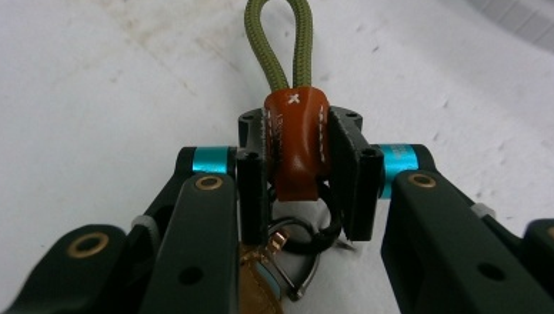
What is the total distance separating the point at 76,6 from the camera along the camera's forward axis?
0.492 ft

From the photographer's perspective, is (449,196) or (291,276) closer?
(449,196)

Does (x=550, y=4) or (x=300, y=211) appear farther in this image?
(x=550, y=4)

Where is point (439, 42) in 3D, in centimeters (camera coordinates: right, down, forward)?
(8.0, -5.7, 15.2)

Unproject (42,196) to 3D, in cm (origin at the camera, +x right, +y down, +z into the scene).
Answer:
(-8.4, 1.4, 10.9)

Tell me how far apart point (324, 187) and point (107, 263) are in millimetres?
62

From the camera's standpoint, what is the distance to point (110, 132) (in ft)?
0.396

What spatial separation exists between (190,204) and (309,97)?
0.167ft

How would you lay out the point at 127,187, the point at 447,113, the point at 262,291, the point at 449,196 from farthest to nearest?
the point at 447,113, the point at 127,187, the point at 262,291, the point at 449,196

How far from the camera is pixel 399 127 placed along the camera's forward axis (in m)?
0.130

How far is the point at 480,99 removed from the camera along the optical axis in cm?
13.9

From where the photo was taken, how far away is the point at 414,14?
160mm

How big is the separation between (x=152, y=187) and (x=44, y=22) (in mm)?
105

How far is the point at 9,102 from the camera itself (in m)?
0.125

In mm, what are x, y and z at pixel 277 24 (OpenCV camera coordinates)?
(0, -65, 151)

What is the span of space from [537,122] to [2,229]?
0.213 metres

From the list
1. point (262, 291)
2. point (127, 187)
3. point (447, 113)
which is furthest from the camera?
point (447, 113)

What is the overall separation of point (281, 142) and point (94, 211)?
0.232 feet

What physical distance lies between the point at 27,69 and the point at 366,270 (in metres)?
0.160

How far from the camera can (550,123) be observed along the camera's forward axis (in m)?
0.136

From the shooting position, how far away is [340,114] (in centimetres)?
9.3

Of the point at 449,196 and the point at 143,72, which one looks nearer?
the point at 449,196

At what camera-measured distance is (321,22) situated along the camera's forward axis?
0.153 m
